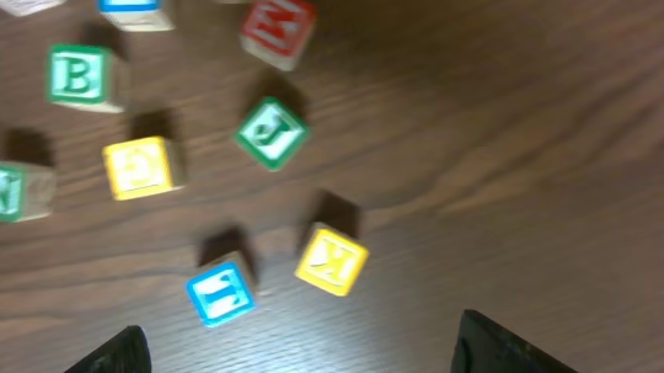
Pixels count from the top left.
Which is nearer to bumping into the bottom border of the picture: the block seen at (10,193) or the yellow cube seen at (336,255)?
the yellow cube
If a vertical line swept across the image from right to left, which would it hit last: the yellow cube seen at (336,255) or the blue-faced cube seen at (218,289)?
the blue-faced cube
Using column numbers that increase to the right, is the column of the blue-faced cube seen at (218,289) the smaller number compared with the block seen at (10,193)?
no
If the picture loses rows of pixels from its bottom, does the block seen at (10,193) outlast the blue-faced cube seen at (218,289)?
yes
